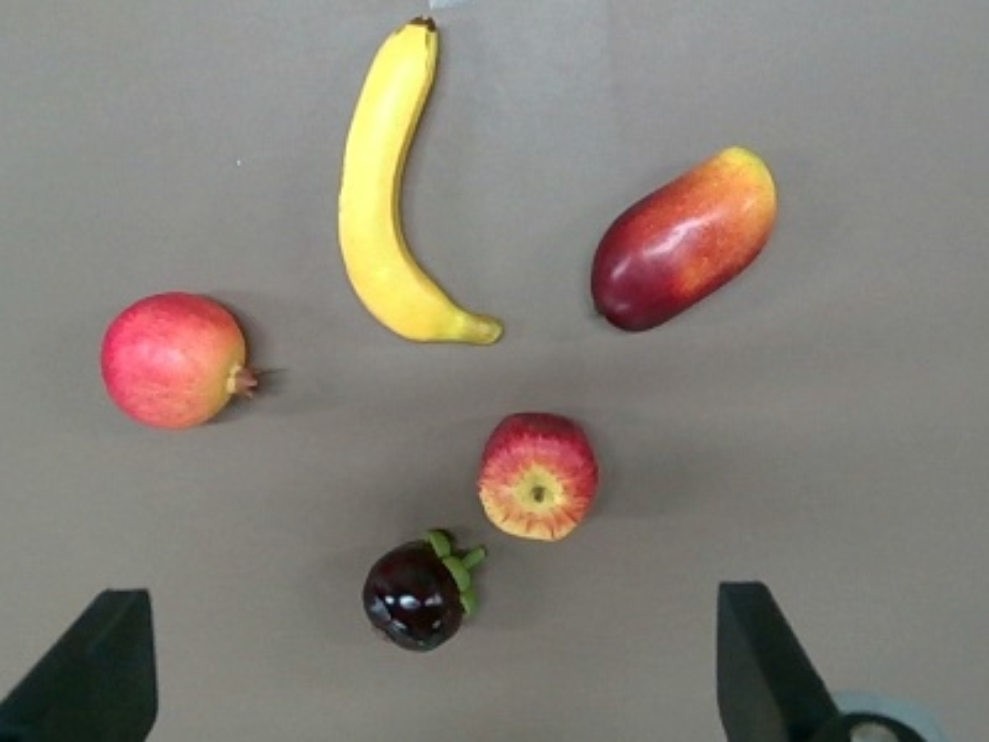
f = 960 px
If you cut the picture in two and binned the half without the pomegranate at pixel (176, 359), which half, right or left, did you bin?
right

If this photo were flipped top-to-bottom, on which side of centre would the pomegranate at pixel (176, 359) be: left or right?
left

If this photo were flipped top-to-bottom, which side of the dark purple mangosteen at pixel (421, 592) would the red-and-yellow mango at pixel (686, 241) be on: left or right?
right

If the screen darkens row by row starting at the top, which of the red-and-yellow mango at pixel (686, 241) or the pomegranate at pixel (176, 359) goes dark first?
the red-and-yellow mango

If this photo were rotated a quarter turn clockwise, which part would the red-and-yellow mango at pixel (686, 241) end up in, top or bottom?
bottom

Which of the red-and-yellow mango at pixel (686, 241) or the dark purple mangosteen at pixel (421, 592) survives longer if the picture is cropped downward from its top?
the dark purple mangosteen

